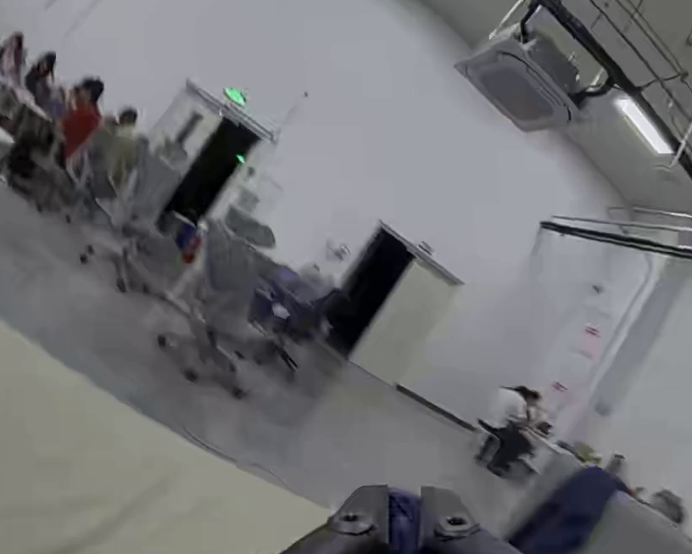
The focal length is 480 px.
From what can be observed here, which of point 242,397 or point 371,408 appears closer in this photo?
point 242,397

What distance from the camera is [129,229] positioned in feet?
11.799

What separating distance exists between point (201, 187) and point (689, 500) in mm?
8256

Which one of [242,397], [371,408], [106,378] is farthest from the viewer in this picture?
[371,408]

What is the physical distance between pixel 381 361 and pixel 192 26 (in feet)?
19.319

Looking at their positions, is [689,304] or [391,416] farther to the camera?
[689,304]

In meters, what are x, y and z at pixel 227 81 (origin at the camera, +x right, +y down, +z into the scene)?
(-1.758, -2.786, 6.527)

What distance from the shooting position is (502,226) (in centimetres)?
772.5

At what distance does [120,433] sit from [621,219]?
9.075m

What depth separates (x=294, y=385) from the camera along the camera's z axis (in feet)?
14.537

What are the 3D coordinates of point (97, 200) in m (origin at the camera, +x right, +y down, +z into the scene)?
(-2.653, -0.800, 4.725)

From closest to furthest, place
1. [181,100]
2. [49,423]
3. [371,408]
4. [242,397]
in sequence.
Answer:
[49,423], [242,397], [371,408], [181,100]

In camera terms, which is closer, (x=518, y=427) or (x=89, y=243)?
(x=89, y=243)

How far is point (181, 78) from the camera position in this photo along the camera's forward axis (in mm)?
6372

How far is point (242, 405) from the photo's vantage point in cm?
316.2

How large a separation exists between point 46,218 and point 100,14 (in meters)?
3.996

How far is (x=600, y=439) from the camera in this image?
711.7 centimetres

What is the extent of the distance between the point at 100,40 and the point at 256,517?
7.187 meters

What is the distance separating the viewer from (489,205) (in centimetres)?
763.7

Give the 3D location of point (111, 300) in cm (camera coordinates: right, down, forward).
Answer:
(-172.0, 16.8, 330.2)

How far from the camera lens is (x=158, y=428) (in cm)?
118.2

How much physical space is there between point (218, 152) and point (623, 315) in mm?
7062

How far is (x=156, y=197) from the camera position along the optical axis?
363.0cm
